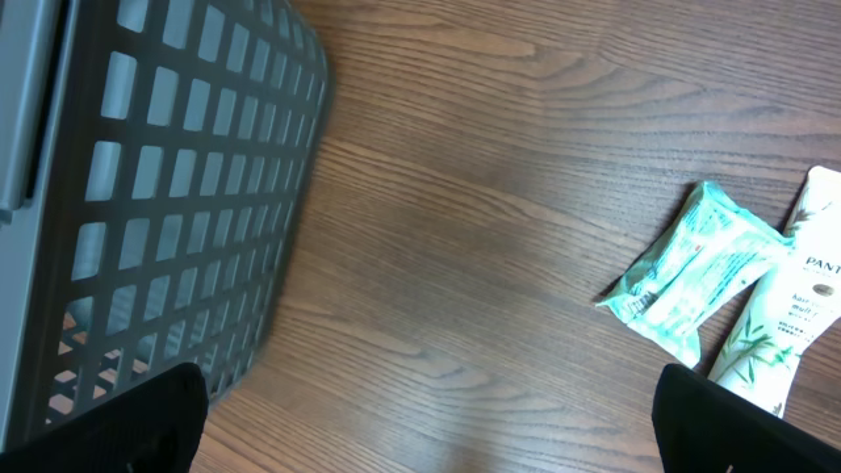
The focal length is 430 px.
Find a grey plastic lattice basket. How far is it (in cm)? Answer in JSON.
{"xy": [167, 99], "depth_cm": 19.6}
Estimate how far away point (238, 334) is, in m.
0.367
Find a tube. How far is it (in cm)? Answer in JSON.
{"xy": [793, 309], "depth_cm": 31.2}
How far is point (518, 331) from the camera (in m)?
0.379
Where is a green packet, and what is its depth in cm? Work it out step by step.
Pixel: (719, 247)
Edge pixels: (645, 336), (749, 211)
Size in the image = sqrt((749 - 645)^2 + (336 - 211)^2) = 163 px
True size ≈ 11.6 cm
Depth = focal length * true size / size in the image = 430 * 11.6 / 163 = 30.6 cm
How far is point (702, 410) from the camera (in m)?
0.075
